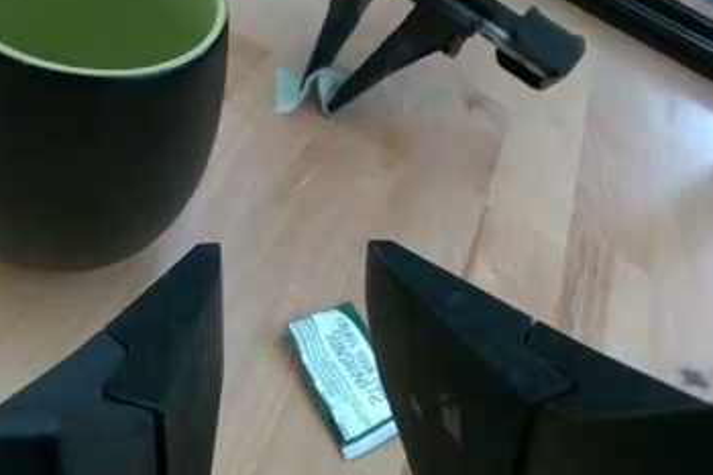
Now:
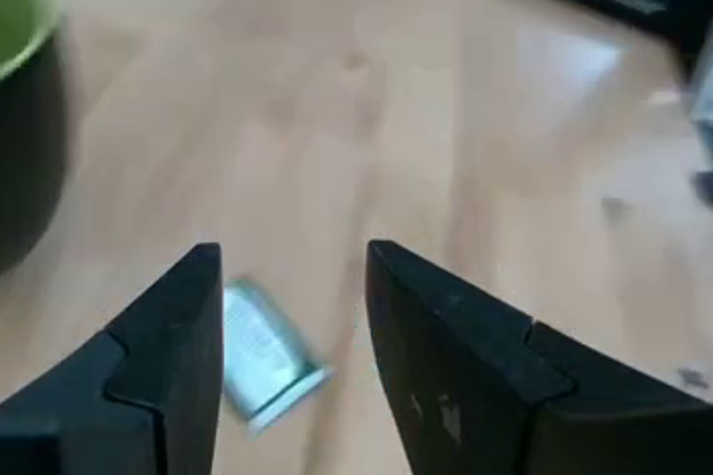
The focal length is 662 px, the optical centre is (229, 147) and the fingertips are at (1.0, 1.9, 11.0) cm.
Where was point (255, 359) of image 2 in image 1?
[353, 387]
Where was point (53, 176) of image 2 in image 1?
[194, 175]
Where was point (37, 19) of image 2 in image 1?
[210, 19]
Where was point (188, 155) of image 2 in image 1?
[305, 174]
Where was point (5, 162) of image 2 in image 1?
[158, 153]
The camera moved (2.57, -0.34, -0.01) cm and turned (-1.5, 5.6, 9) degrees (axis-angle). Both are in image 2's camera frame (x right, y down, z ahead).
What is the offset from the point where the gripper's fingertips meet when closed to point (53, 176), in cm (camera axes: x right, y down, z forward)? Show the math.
Match in image 1: (194, 175)
Lens distortion: small
With the camera's turn undone = (194, 175) rotated by (1.5, -5.6, -9) degrees = (132, 168)
Disparity in x = 132 - 53 = 79 px
Pixels from centre = 132 - 229 = -97 px
Depth = (focal length * move right - pixels from centre * move ahead) / disparity = (662 * 2.57 - (-97) * (-0.01)) / 79 = (1701.34 - 0.97) / 79 = 1700.37 / 79 = 21.5 cm
Right of the camera = (x - centre x) * depth / focal length = (53 - 229) * 21.5 / 662 = -5.7 cm
Down from the camera = (y - centre y) * depth / focal length = (176 - 147) * 21.5 / 662 = 0.9 cm
Offset = (right, down, depth) - fingertips = (-5.7, 0.9, 21.5) - (1.0, 1.9, 11.0) = (-6.7, -1.0, 10.5) cm
Between the fingers? no
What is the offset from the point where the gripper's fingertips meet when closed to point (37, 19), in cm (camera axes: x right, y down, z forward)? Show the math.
Match in image 1: (210, 19)
Lens distortion: small
With the camera's turn undone = (210, 19) rotated by (1.5, -5.6, -9) degrees = (123, 9)
Disparity in x = 123 - 37 = 86 px
Pixels from centre = 123 - 229 = -106 px
Depth = (focal length * move right - pixels from centre * move ahead) / disparity = (662 * 2.57 - (-106) * (-0.01)) / 86 = (1701.34 - 1.06) / 86 = 1700.28 / 86 = 19.8 cm
Right of the camera = (x - centre x) * depth / focal length = (37 - 229) * 19.8 / 662 = -5.7 cm
Down from the camera = (y - centre y) * depth / focal length = (19 - 147) * 19.8 / 662 = -3.8 cm
Offset = (right, down, depth) - fingertips = (-5.7, -3.8, 19.8) - (1.0, 1.9, 11.0) = (-6.7, -5.7, 8.8) cm
Between the fingers? no
